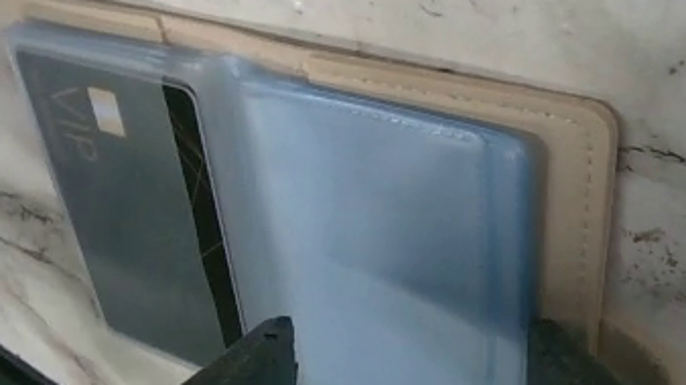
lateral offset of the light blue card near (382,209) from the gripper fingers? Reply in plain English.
5 millimeters to the left to line up with the light blue card near (382,209).
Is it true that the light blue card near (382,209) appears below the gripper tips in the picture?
No.
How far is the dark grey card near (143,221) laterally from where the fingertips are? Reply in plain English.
66 millimeters to the left or so.
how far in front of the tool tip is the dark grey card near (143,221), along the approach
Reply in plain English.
I'd say 45 millimeters.
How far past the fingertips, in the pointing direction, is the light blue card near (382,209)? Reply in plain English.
20 millimeters forward.
